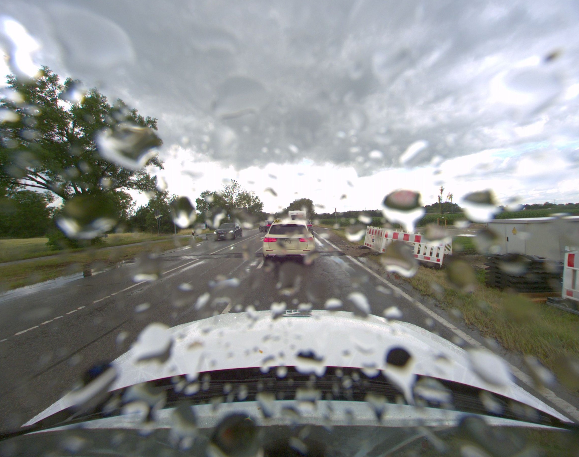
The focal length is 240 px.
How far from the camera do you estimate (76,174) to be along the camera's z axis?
1743 centimetres

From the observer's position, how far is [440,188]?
16.6 m

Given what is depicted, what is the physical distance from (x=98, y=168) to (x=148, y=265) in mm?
12559

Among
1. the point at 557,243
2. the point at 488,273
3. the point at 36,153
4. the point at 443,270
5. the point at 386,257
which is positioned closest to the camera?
the point at 488,273

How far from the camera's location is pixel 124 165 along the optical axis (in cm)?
2214

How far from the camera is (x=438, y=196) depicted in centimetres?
1660

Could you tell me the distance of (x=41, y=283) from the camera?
283 inches

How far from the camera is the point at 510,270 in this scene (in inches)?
223

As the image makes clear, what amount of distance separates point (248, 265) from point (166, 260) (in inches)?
169

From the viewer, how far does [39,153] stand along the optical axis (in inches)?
526

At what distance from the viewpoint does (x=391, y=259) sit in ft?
27.2

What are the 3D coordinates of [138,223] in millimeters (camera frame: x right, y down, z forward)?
(-41217, -1418, 66599)

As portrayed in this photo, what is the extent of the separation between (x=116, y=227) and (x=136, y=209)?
33.3 feet

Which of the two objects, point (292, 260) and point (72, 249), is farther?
point (72, 249)

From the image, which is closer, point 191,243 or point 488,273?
point 488,273

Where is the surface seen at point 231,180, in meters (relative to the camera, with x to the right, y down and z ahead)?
(-13.89, -11.41, 58.33)

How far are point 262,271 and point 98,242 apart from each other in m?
20.2

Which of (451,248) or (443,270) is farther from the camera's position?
(451,248)

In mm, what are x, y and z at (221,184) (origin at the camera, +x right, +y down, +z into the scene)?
(-16856, -10786, 59886)

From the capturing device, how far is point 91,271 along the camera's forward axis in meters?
9.26

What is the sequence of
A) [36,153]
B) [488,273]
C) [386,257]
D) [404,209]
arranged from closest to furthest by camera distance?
[488,273] < [386,257] < [36,153] < [404,209]

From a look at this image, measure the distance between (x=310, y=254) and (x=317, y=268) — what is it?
1.77 ft

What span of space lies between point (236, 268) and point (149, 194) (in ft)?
75.2
